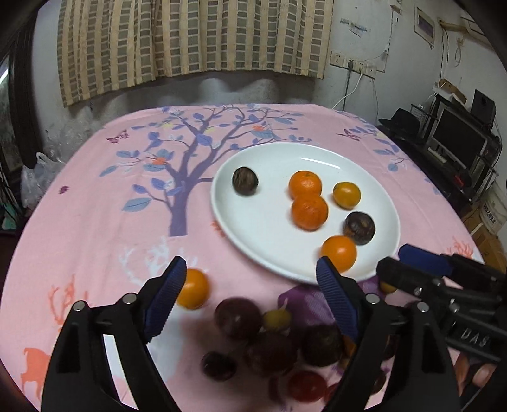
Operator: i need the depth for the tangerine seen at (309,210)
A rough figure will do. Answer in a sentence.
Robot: From the viewpoint of this photo, the tangerine seen at (309,210) is 208 millimetres away.
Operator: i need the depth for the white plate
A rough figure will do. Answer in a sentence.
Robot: From the viewpoint of this photo, the white plate is 233 millimetres away.
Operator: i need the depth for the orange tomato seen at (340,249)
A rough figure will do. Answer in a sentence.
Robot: From the viewpoint of this photo, the orange tomato seen at (340,249) is 167 millimetres away.
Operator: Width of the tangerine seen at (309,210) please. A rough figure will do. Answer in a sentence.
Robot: The width of the tangerine seen at (309,210) is 43 millimetres.
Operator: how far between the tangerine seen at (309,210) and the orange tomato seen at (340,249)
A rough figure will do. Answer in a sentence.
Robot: The distance from the tangerine seen at (309,210) to the orange tomato seen at (340,249) is 58 millimetres.
